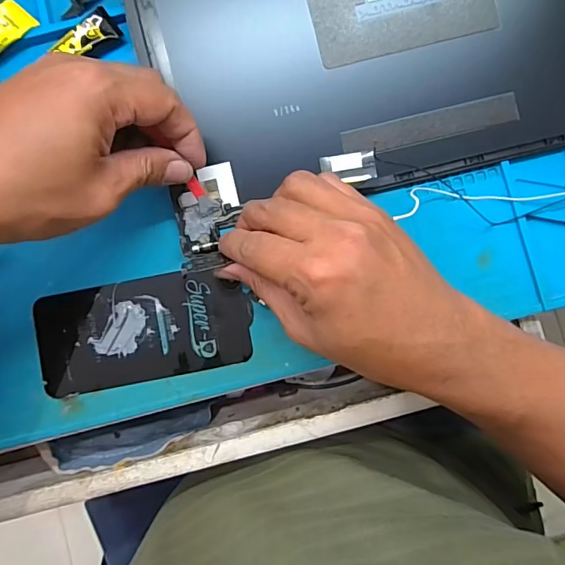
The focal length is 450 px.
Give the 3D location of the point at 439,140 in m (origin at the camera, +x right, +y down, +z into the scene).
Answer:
(0.106, -0.099, 0.289)

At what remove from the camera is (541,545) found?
264mm

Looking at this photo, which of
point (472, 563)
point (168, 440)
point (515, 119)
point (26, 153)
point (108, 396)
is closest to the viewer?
point (26, 153)

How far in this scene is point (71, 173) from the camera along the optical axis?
0.634 feet

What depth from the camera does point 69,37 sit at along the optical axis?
27.0 centimetres

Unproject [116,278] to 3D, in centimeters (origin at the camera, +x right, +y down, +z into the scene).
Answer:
(-11.4, -0.6, 30.8)

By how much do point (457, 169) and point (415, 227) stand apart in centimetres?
4.8

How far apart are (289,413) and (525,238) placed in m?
0.21

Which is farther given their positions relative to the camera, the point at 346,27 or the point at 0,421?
the point at 0,421

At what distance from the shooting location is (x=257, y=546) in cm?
29.1

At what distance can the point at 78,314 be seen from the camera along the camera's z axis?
0.31 metres

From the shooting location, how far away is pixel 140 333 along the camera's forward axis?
1.018ft

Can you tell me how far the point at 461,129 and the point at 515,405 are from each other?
0.17m

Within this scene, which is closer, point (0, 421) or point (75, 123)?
point (75, 123)

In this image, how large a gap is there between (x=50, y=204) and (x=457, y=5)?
0.28 metres

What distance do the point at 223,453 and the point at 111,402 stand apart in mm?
87

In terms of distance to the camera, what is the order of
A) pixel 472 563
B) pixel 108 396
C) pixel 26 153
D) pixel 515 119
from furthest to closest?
pixel 108 396 > pixel 515 119 > pixel 472 563 > pixel 26 153

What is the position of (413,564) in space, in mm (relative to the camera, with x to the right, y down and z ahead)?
(66, 137, 255)

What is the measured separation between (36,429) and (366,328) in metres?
0.24

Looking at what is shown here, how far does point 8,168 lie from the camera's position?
0.585ft

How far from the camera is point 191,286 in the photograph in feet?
1.01

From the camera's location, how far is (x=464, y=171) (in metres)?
0.30
